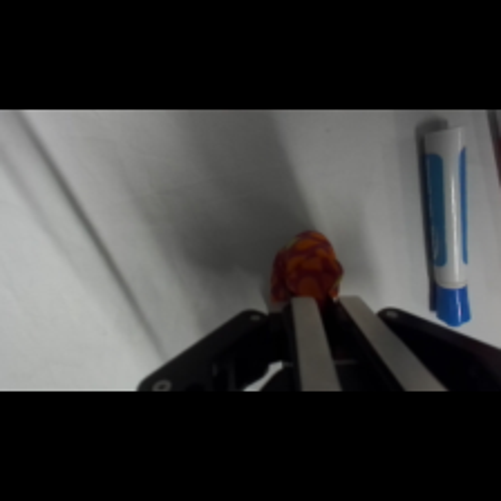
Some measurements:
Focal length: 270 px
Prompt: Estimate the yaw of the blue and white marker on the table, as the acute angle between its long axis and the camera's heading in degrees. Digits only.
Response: 13

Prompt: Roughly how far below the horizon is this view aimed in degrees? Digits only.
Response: 75

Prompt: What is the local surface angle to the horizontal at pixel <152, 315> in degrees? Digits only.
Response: 0

